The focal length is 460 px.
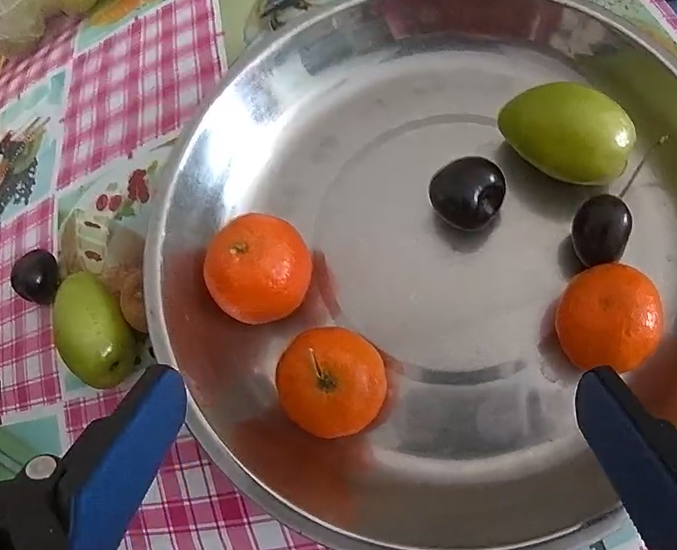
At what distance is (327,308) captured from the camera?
180mm

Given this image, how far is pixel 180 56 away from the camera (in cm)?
25.1

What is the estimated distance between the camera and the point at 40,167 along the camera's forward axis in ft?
0.847

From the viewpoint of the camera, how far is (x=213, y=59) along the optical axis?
242 mm

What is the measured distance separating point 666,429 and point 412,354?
10.4cm

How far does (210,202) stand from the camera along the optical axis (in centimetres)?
18.9

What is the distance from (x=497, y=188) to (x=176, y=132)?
0.169 m

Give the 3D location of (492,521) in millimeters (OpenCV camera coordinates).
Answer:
(46, 78, 124)

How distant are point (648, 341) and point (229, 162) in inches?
6.95

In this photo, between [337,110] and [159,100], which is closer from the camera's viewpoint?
[337,110]

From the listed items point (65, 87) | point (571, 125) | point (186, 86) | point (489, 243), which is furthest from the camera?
point (65, 87)

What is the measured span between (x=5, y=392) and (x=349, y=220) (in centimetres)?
22.3

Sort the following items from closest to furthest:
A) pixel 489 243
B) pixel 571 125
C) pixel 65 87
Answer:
pixel 571 125
pixel 489 243
pixel 65 87

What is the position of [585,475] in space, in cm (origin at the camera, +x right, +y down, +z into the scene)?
(7.8, 6.8, 12.5)

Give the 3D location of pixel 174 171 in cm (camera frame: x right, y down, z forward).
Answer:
(-6.9, -4.2, 17.9)

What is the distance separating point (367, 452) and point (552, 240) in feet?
0.349

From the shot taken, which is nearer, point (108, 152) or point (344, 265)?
point (344, 265)

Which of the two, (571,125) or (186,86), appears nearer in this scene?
(571,125)

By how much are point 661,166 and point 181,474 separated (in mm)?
238

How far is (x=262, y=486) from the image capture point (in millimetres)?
133

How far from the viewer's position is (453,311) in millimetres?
168

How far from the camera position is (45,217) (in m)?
0.241

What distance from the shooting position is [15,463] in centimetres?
19.7
